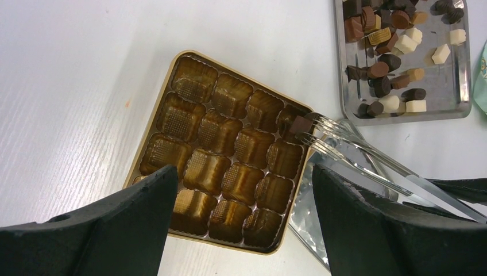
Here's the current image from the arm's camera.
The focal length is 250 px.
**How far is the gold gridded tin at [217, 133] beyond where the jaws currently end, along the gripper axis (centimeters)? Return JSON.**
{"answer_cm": 11.7}

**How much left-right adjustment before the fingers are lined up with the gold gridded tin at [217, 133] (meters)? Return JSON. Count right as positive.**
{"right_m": -0.033}

